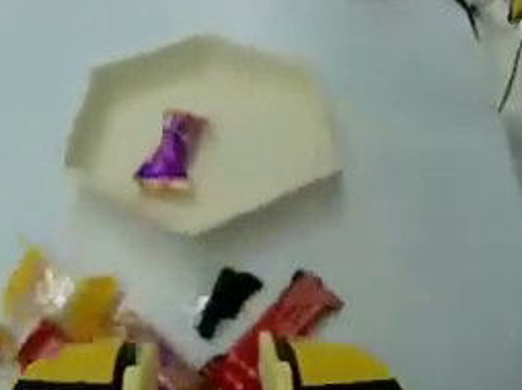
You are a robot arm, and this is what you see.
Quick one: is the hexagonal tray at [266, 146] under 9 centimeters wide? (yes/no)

No

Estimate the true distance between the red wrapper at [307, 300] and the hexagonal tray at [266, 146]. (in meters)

0.137

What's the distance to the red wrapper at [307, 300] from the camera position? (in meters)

0.246

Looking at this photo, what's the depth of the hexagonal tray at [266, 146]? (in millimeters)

345

